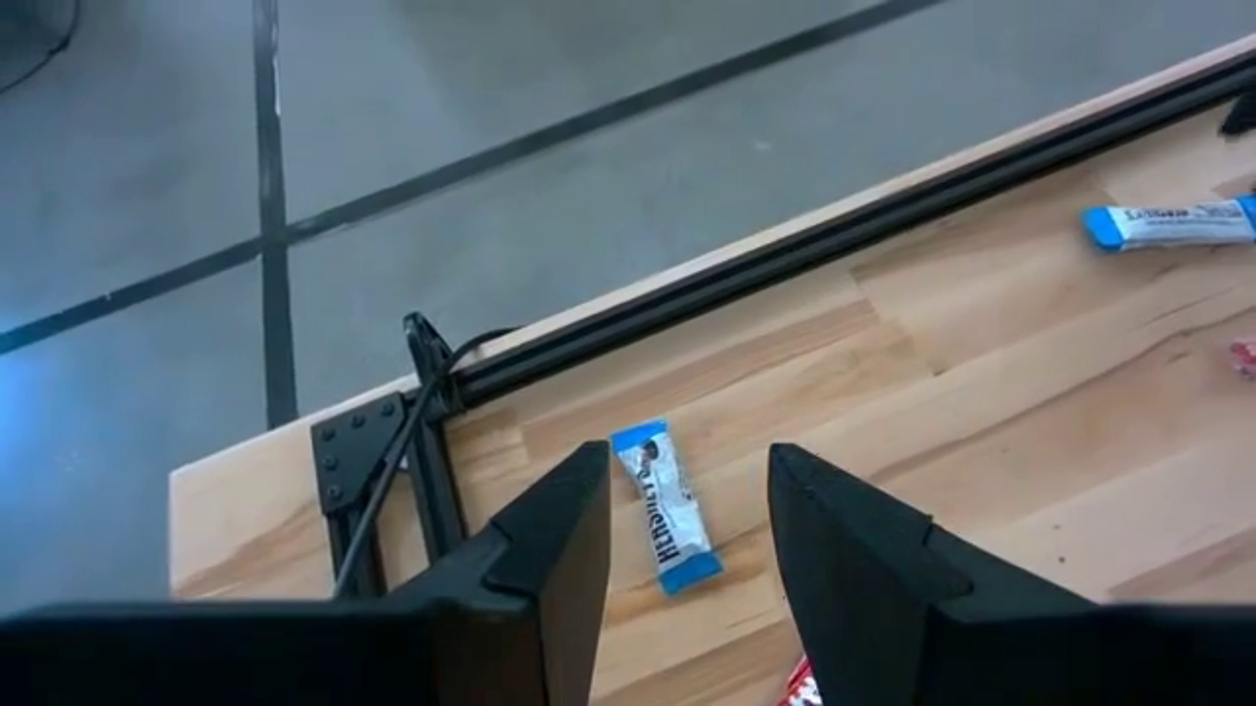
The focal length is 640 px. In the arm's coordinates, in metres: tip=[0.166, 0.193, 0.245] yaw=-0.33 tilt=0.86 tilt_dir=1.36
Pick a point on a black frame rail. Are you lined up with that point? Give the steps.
Black frame rail: pixel (856, 228)
Going straight down, the gripper lands at: (722, 629)
Offset right in the image: about 0.101 m
Offset up in the image: about 0.235 m
Image right, in the arm's axes = (cos(yaw), sin(yaw)) = (cos(-0.33), sin(-0.33)) = (0.946, -0.324)
Image up, in the arm's axes = (-sin(yaw), cos(yaw)) = (0.324, 0.946)
Move = offset right * image right + offset up * image up = 0.101 * (0.946, -0.324) + 0.235 * (0.324, 0.946) = (0.172, 0.190) m
Target = tip + move = (0.166, 0.193) + (0.172, 0.190) = (0.338, 0.383) m
Distance to move = sqrt(0.172^2 + 0.190^2) = 0.256 m
Lined up (within 0.02 m)? 0.256 >= 0.02, so no
